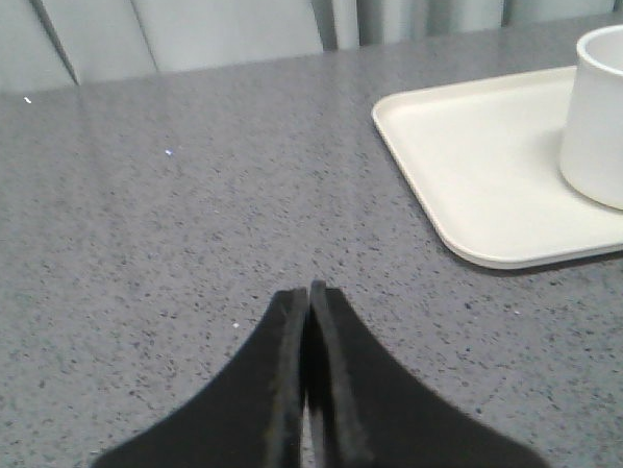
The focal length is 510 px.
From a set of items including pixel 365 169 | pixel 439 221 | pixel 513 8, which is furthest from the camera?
pixel 513 8

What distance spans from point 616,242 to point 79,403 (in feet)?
0.94

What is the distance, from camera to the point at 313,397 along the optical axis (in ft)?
0.35

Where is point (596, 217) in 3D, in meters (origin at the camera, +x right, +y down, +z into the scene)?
(0.175, -0.011, 0.318)

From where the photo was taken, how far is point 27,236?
1.177ft

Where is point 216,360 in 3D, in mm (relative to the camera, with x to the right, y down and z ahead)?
(-48, 63, 261)

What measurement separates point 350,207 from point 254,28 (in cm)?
30.2

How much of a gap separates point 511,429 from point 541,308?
0.07 meters

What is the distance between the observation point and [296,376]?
8.7 cm

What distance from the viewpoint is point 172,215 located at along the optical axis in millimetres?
362

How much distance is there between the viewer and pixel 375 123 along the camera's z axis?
0.42 metres

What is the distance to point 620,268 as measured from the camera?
28.5 centimetres

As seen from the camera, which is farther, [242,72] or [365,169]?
[242,72]

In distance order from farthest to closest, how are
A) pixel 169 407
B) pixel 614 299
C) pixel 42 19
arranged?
pixel 42 19, pixel 614 299, pixel 169 407

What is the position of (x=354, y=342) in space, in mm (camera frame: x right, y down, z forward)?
(8, 19, 93)

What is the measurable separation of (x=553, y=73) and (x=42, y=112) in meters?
0.50

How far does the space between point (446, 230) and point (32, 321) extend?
0.24 m

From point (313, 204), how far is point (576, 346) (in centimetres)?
18.0

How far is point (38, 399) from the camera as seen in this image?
25.3 centimetres

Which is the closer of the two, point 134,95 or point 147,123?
point 147,123

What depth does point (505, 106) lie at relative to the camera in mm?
435

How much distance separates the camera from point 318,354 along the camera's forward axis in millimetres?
100

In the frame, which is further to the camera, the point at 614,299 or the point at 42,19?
the point at 42,19
